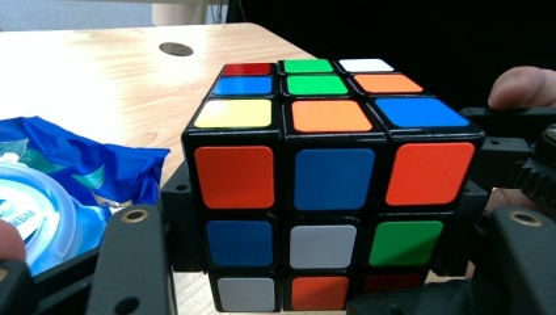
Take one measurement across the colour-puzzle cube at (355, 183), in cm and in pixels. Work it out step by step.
Actual span ~ 6.1 cm
Endpoints: (191, 188), (464, 180)
Apparent span = sqrt((464 - 191)**2 + (188 - 180)**2) = 273 px
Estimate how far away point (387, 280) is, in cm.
7.7
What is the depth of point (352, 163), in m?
0.060
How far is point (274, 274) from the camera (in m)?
0.078
